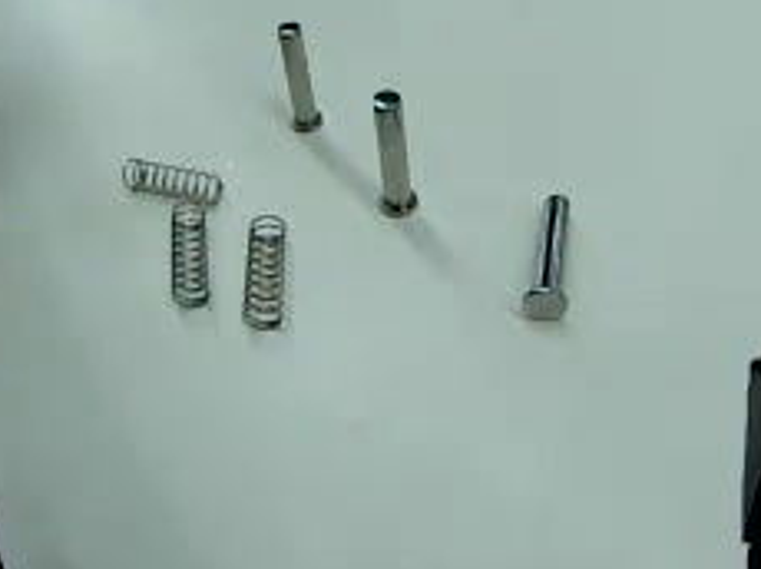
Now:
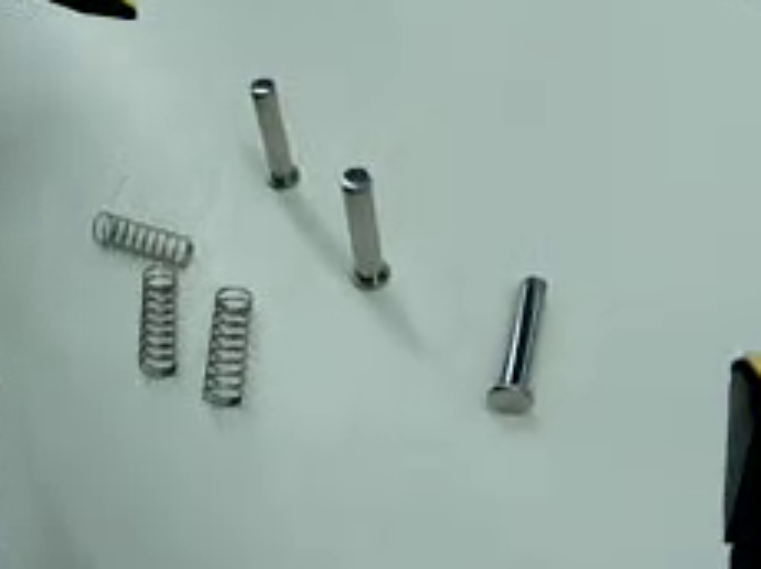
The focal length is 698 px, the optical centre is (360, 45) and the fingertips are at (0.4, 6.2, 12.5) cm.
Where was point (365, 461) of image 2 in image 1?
[404, 373]
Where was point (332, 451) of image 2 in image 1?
[370, 365]
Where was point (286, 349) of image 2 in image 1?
[316, 275]
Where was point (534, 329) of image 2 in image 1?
[560, 243]
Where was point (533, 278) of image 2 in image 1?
[555, 196]
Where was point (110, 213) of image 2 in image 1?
[138, 159]
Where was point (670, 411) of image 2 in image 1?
[693, 316]
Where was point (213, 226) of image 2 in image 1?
[240, 167]
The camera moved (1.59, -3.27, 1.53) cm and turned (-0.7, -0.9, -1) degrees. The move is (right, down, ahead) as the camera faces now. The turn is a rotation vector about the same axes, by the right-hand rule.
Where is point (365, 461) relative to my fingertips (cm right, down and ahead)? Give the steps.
Match in image 1: (404, 373)
Lens distortion: too large to triangulate
Depth ~ 21.6 cm
Right of the camera ~ 0.2 cm
Down from the camera ~ 14.8 cm
Offset = (right, down, depth) - fingertips = (0.2, 14.8, 21.6) - (0.4, 6.2, 12.5) = (-0.2, 8.6, 9.1) cm
Between the fingers? no
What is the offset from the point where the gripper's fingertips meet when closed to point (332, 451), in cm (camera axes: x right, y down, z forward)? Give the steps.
Match in image 1: (370, 365)
Lens distortion: too large to triangulate
Depth ~ 22.1 cm
Right of the camera ~ -1.0 cm
Down from the camera ~ 14.6 cm
Offset = (right, down, depth) - fingertips = (-1.0, 14.6, 22.1) - (0.4, 6.2, 12.5) = (-1.4, 8.4, 9.6) cm
Between the fingers? no
